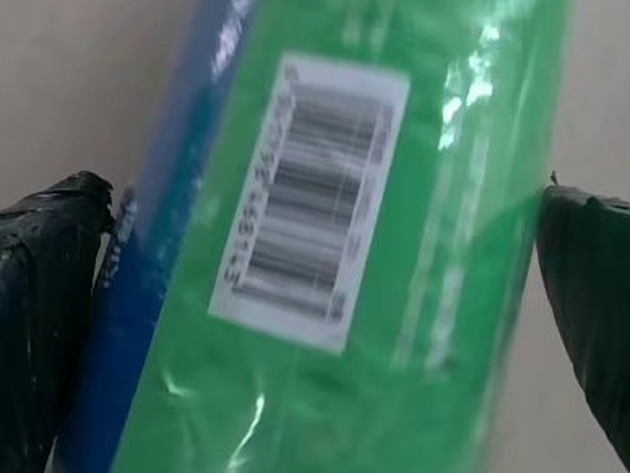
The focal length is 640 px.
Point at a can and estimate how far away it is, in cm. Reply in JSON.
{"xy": [361, 143], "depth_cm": 6.9}
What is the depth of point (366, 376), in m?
0.066
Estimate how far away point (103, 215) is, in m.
0.089
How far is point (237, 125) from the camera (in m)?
0.072
